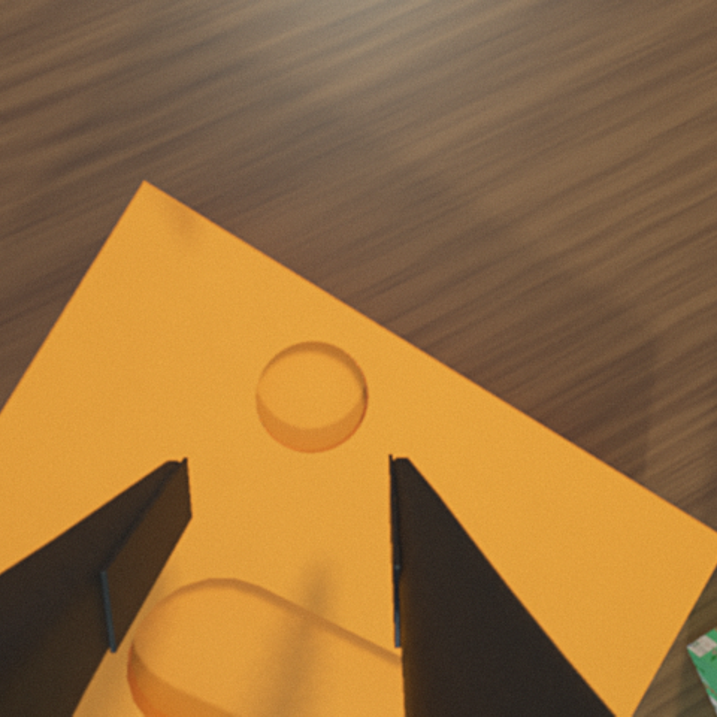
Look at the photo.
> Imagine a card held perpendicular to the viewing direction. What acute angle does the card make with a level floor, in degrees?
about 10°
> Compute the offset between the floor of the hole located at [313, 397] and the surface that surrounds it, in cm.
about 0.4 centimeters
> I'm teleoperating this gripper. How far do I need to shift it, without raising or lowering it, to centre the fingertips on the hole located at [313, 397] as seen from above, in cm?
about 1.4 centimeters
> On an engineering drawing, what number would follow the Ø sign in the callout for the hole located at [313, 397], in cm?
about 2.8 centimeters
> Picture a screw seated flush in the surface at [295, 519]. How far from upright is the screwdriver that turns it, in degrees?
about 0°
